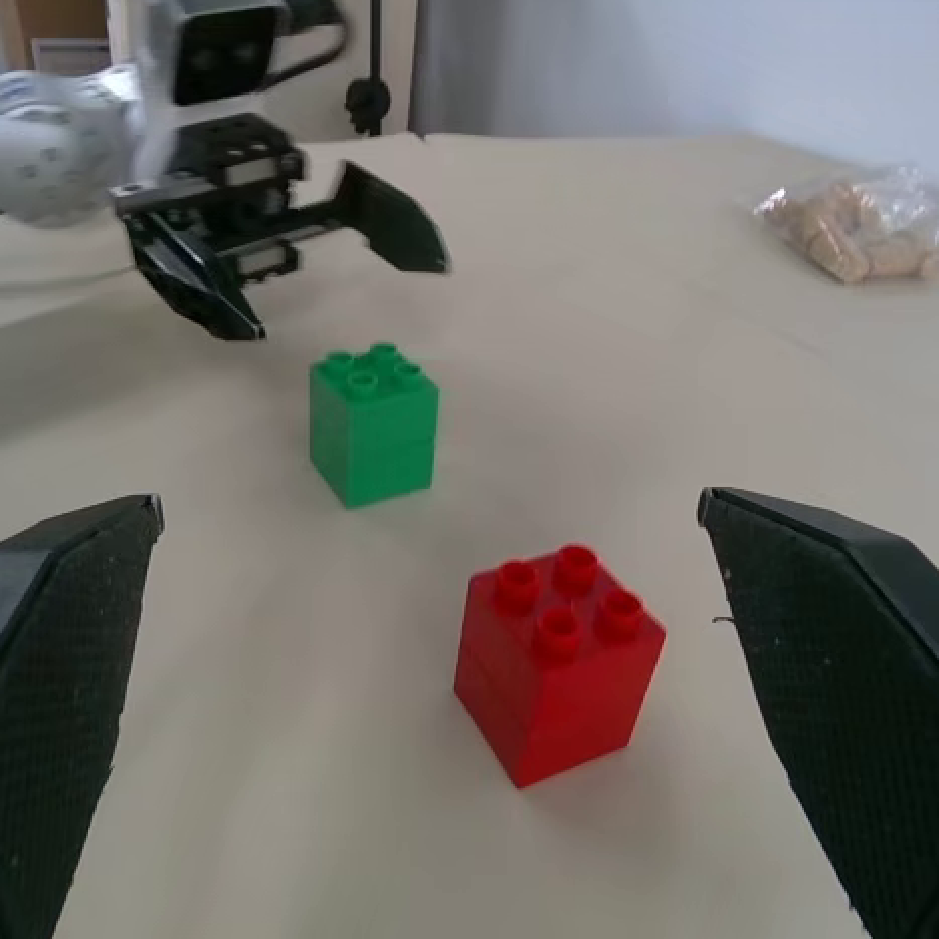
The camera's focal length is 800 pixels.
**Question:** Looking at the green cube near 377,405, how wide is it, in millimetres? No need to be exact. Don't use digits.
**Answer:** Forty-two millimetres

